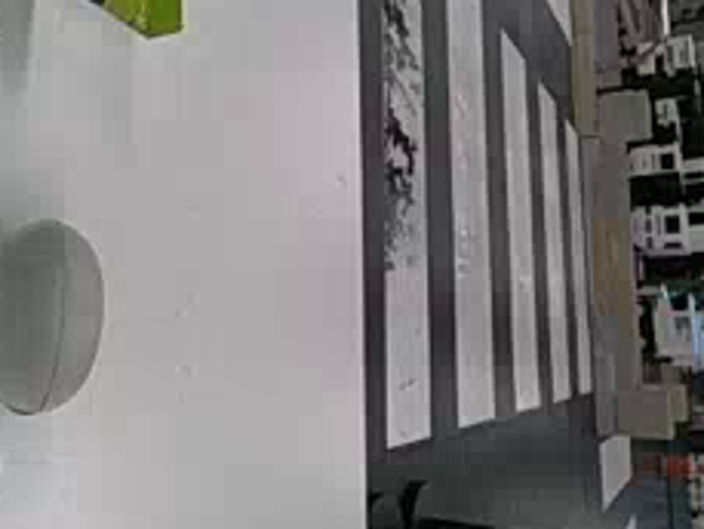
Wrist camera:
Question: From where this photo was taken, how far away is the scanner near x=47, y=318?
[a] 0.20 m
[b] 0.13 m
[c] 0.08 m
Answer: a

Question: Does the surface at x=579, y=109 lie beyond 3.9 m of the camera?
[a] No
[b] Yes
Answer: b

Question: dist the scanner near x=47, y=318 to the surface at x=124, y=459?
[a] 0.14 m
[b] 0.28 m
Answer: a

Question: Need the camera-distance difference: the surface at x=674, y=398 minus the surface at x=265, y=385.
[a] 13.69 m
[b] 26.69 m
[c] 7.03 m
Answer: c

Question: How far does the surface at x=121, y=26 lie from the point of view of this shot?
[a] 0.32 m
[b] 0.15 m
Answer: a

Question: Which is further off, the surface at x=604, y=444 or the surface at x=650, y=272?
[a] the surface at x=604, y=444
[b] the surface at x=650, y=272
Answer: b

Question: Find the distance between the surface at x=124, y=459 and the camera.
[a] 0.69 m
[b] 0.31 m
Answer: b

